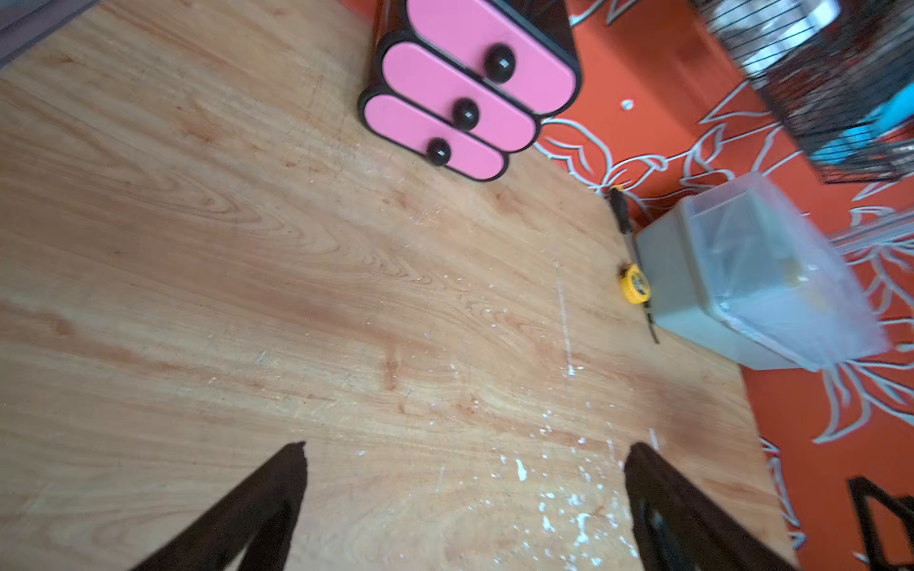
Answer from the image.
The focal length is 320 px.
Q: For a 0.02 meters opening, is the drawer at 392,117 narrow enough?
(a) No
(b) Yes
A: (a)
Q: The drawer at 392,117 length?
(a) 0.19 meters
(b) 0.11 meters
A: (a)
